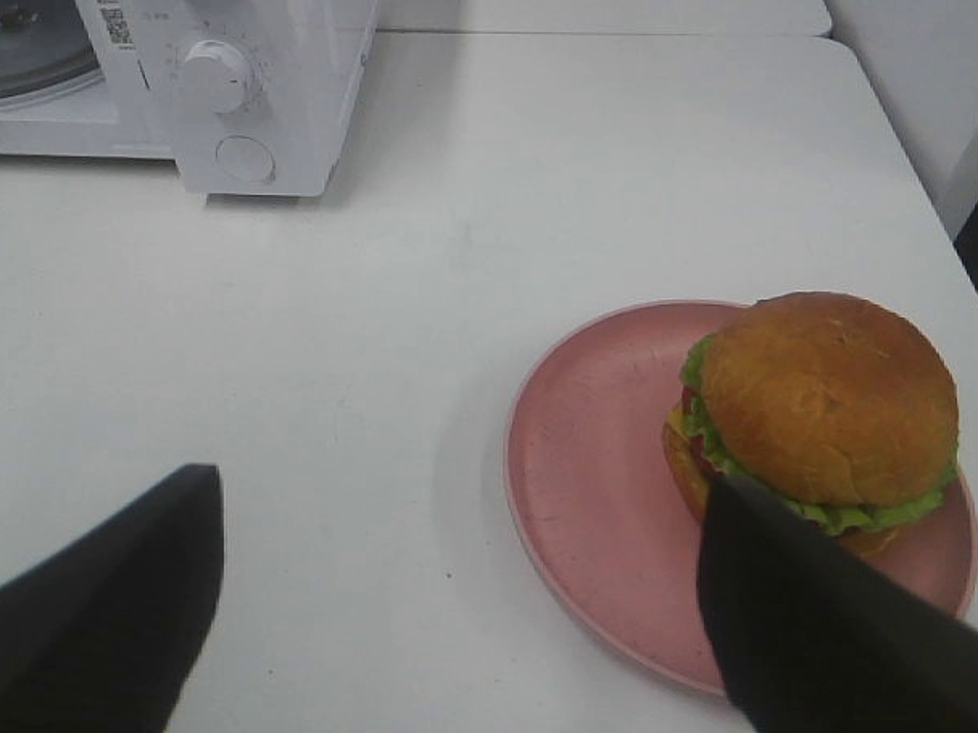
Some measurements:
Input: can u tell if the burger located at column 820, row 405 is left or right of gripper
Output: right
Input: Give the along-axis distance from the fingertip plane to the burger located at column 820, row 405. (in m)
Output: 0.165
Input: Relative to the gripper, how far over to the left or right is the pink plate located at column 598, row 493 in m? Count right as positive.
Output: +0.066
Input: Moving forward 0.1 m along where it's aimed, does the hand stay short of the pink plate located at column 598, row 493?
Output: Yes
